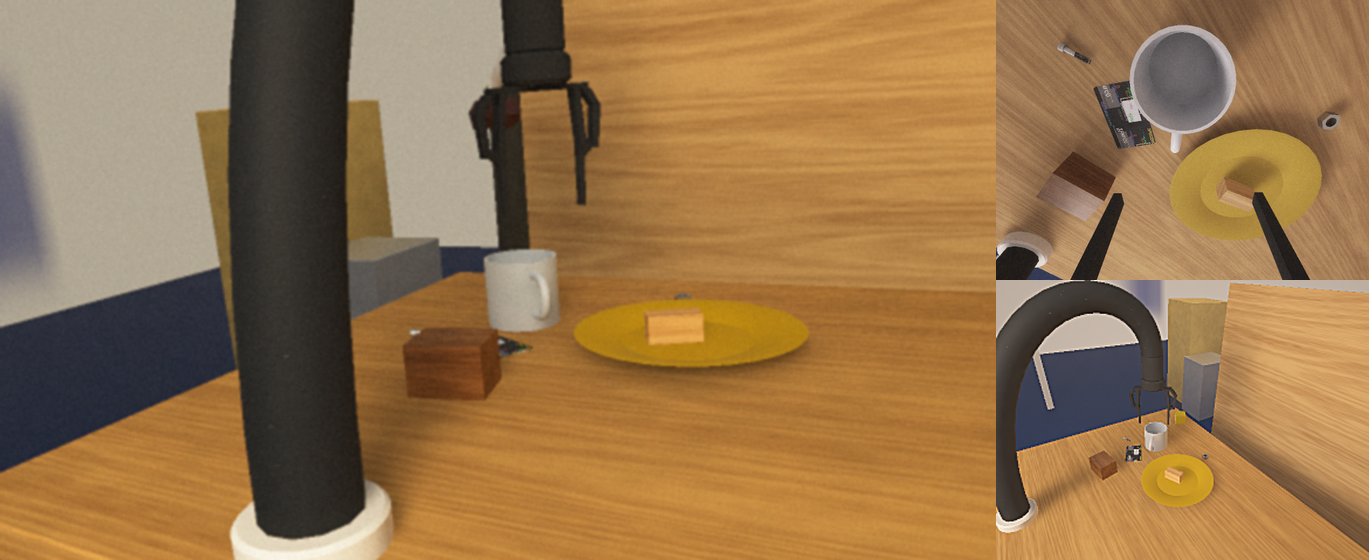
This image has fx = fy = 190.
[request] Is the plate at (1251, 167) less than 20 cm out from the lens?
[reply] nope
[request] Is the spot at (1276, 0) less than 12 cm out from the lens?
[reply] nope
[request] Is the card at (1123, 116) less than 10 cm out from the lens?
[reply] nope
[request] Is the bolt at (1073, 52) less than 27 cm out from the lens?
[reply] yep
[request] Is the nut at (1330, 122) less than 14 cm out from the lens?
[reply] nope
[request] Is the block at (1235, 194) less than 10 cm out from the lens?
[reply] nope
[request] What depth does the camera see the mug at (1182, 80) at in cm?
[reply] 20.9
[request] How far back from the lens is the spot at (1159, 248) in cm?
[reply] 37.3
